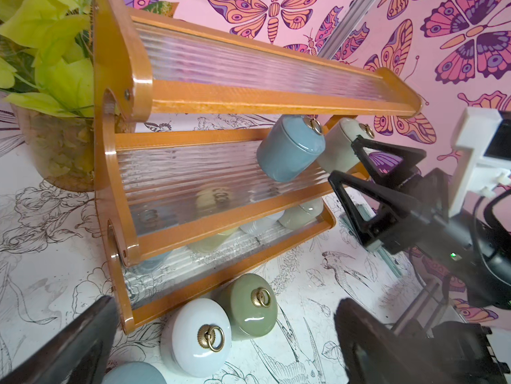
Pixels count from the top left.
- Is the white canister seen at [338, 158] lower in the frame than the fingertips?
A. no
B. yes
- A
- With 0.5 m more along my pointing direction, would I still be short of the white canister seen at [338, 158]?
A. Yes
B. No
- B
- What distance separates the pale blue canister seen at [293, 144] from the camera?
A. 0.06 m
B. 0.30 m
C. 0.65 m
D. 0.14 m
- B
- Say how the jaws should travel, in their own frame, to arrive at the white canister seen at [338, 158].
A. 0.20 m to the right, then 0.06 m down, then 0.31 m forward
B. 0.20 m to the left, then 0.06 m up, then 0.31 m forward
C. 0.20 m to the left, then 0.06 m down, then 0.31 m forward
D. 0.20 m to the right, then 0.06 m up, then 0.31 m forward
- A
